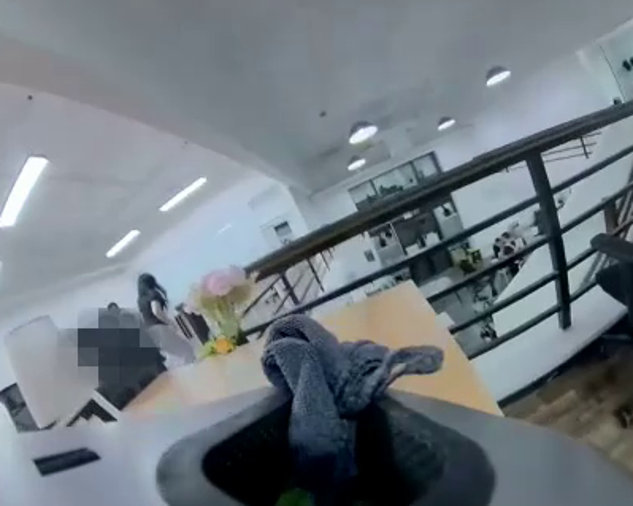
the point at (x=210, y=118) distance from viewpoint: 1.828 m.
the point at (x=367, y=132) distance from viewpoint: 3.752 m.
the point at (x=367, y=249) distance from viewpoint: 7.289 m.
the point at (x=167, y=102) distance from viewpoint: 1.244 m.
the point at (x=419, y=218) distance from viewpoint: 7.131 m.
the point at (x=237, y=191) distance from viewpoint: 5.321 m.
